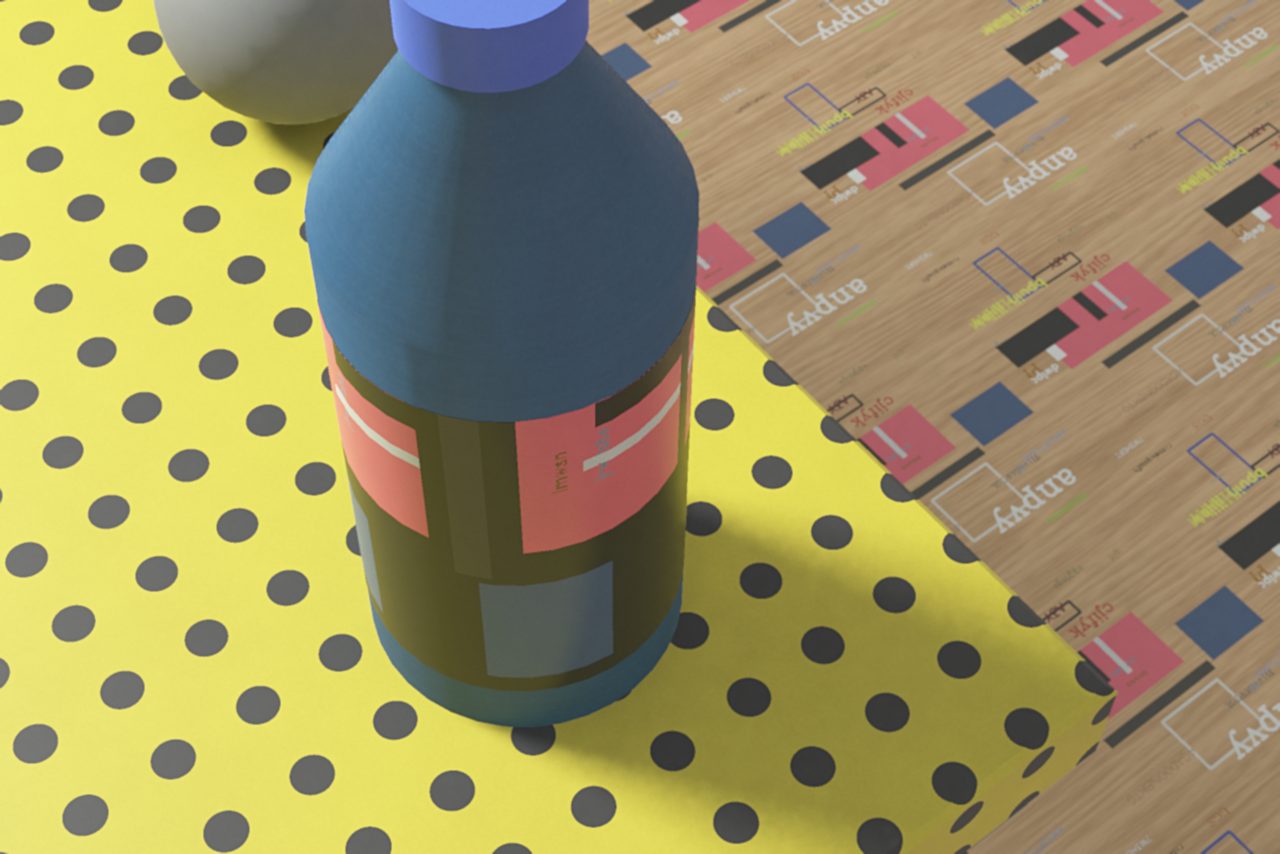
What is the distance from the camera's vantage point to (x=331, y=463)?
0.486 m

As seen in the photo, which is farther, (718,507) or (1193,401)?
(1193,401)

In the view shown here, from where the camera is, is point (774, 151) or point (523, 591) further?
point (774, 151)

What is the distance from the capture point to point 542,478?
37.7cm

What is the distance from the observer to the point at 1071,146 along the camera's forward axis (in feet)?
5.257

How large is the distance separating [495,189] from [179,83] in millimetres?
243

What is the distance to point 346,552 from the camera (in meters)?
0.472

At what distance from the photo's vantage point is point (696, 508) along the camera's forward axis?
1.574 ft

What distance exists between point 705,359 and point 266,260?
10.8cm

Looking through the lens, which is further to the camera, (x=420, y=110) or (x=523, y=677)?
(x=523, y=677)

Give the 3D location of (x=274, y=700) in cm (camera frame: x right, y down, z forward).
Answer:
(-7.5, 5.6, 45.1)

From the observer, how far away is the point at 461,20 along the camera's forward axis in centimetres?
31.7

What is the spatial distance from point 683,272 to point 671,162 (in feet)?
0.060

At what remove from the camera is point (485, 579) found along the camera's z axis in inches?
15.84

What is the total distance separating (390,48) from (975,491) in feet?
3.125

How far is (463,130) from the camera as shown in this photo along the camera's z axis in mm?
334

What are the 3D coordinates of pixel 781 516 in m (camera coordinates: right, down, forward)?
(0.031, 0.020, 0.479)
